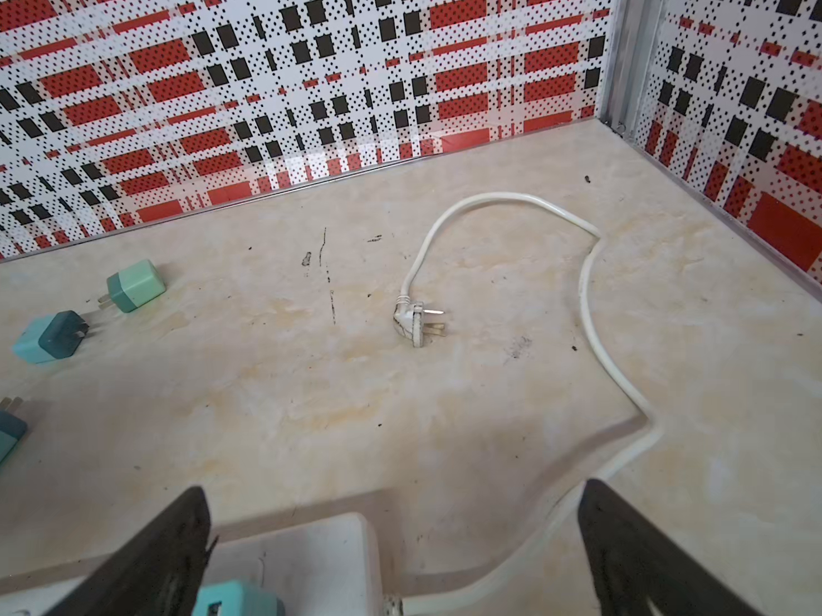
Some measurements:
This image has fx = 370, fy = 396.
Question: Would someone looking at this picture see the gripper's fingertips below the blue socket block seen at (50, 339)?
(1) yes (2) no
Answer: (1) yes

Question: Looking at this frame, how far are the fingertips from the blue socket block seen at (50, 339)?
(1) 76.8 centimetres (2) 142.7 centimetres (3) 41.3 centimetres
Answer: (3) 41.3 centimetres

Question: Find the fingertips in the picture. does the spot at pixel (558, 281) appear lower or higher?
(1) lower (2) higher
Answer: (2) higher

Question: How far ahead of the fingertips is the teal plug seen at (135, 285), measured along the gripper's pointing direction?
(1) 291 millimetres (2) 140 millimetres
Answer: (1) 291 millimetres

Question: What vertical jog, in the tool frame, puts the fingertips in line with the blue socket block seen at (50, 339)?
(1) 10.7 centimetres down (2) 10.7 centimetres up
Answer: (1) 10.7 centimetres down

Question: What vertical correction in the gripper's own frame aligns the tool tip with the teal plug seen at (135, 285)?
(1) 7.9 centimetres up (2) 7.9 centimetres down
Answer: (2) 7.9 centimetres down

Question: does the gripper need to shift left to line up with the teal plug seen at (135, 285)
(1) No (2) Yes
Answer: (2) Yes

